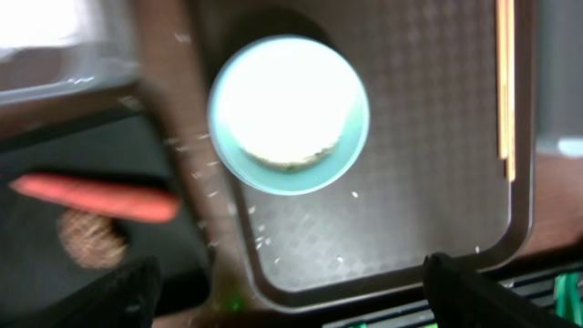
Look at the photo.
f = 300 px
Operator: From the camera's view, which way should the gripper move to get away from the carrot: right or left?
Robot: Right.
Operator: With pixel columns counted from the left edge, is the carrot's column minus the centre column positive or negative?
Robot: Negative.
